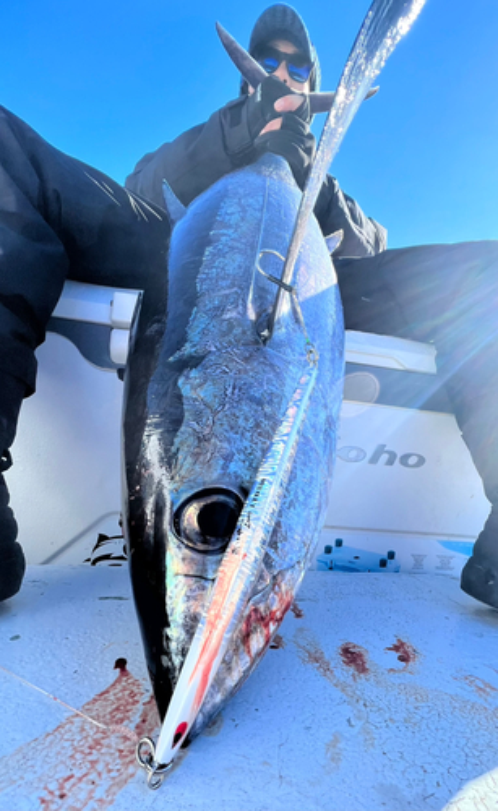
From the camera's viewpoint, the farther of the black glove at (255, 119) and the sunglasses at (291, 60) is the sunglasses.
